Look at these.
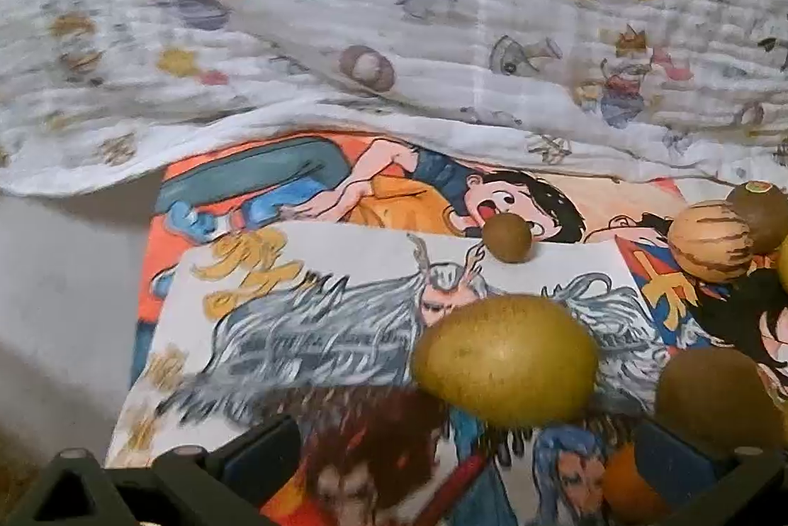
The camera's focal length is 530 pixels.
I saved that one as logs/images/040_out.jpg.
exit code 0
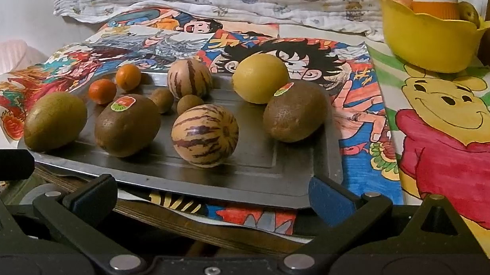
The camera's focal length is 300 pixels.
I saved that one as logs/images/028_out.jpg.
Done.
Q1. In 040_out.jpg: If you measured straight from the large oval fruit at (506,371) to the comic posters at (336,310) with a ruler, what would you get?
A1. 3.7 in

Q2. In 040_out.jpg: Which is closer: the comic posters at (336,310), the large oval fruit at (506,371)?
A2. the large oval fruit

